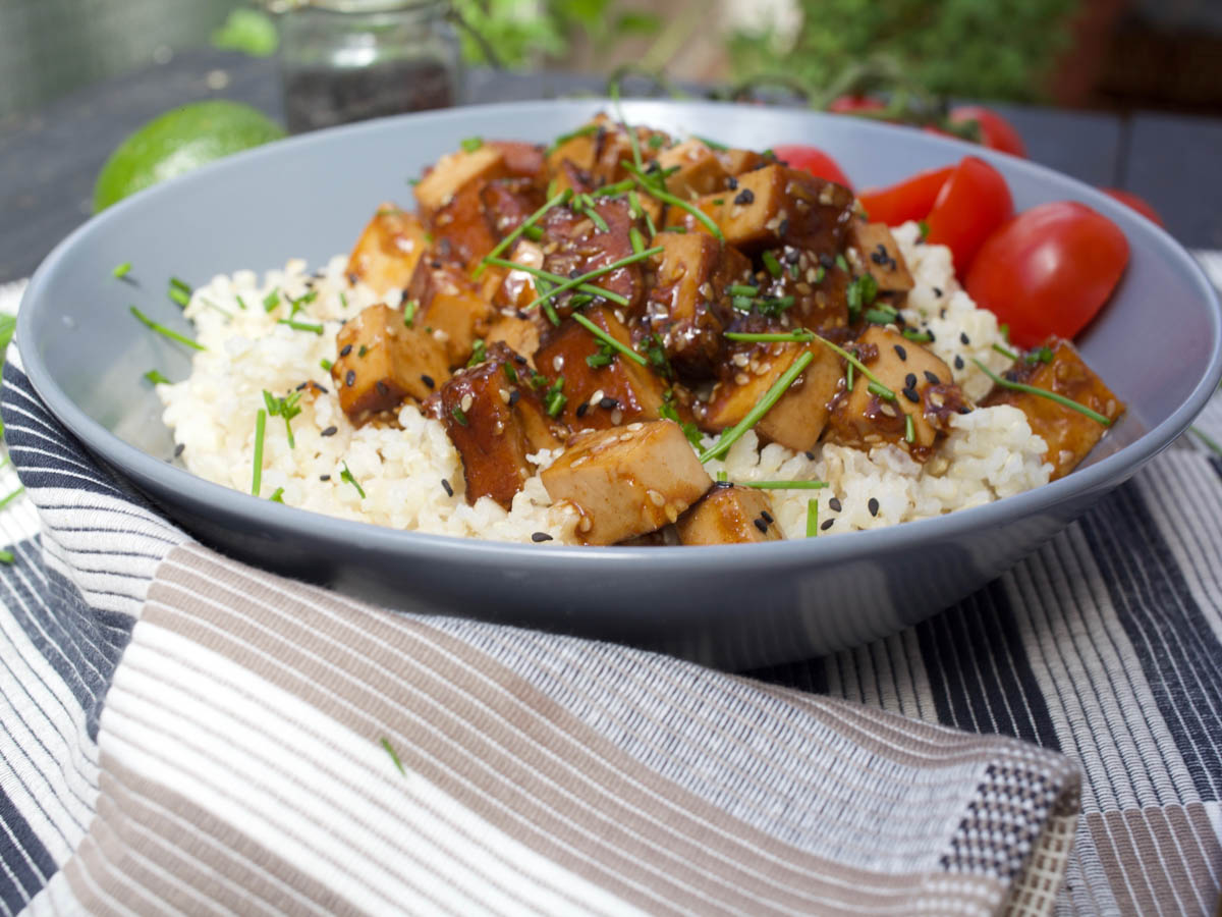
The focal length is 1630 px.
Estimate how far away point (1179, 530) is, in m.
0.296
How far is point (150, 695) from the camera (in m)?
0.224
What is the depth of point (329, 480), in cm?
28.3
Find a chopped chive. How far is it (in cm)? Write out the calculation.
Pixel: (1043, 393)
Edge pixels: (971, 361), (1111, 422)
Size in pixels = sqrt((1111 - 971)^2 + (422 - 361)^2) = 153 px
Real size ≈ 2.7 cm
Distance = focal length * real size / size in pixels = 1630 * 2.7 / 153 = 28.8 cm
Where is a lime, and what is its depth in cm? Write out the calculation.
Pixel: (181, 146)
Edge pixels: (93, 187), (262, 114)
Size in pixels = sqrt((262 - 93)^2 + (187 - 114)^2) = 184 px
Real size ≈ 4.2 cm
Distance = focal length * real size / size in pixels = 1630 * 4.2 / 184 = 37.2 cm
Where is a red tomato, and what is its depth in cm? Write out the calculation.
Pixel: (1049, 270)
Edge pixels: (985, 307), (1119, 230)
Size in pixels = sqrt((1119 - 985)^2 + (307 - 230)^2) = 155 px
Real size ≈ 3.0 cm
Distance = focal length * real size / size in pixels = 1630 * 3.0 / 155 = 31.5 cm
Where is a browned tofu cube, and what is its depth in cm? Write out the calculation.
Pixel: (778, 210)
Edge pixels: (668, 210), (851, 213)
Size in pixels = sqrt((851 - 668)^2 + (213 - 210)^2) = 183 px
Real size ≈ 3.3 cm
Distance = focal length * real size / size in pixels = 1630 * 3.3 / 183 = 29.4 cm
